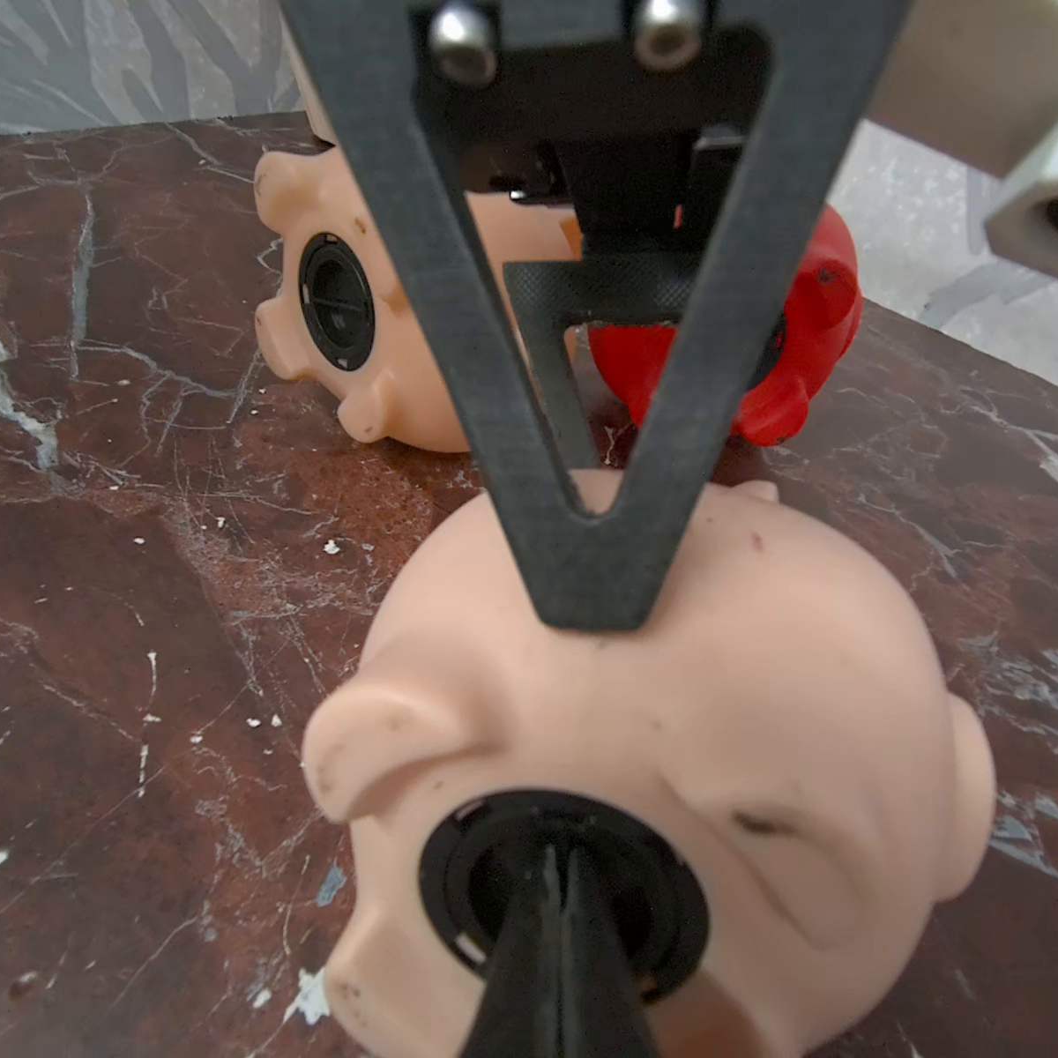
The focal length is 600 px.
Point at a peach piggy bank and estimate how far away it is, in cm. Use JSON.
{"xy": [769, 729], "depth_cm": 7.9}
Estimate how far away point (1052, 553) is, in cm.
26.8
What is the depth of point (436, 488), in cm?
24.6
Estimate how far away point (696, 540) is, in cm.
9.1
